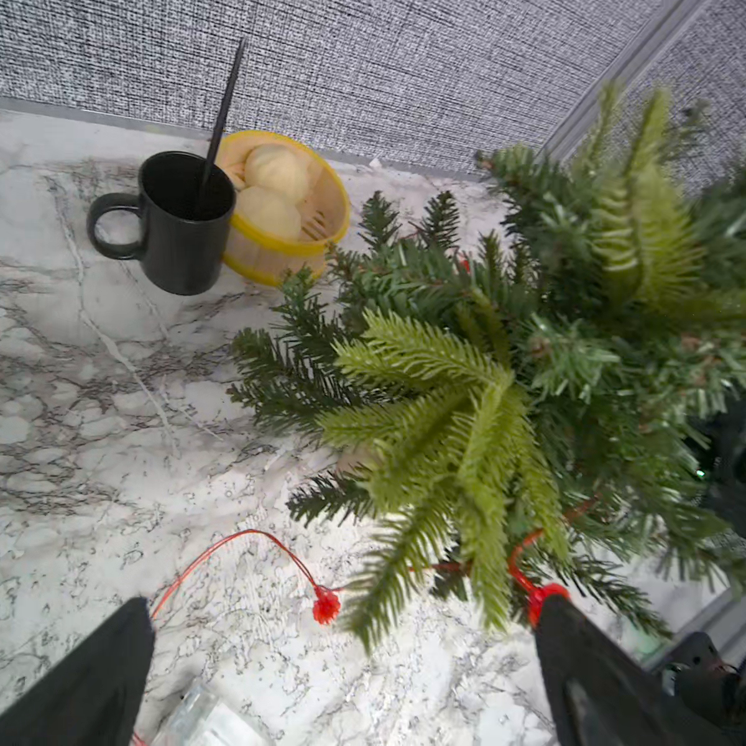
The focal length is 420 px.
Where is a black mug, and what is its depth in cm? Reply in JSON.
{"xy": [184, 234], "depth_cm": 35.2}
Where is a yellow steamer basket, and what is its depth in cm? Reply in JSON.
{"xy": [258, 255], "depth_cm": 43.2}
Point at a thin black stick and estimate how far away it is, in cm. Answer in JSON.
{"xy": [225, 104], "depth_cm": 35.5}
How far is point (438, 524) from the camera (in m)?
0.146
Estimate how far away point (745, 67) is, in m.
0.569
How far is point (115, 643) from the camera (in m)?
0.084
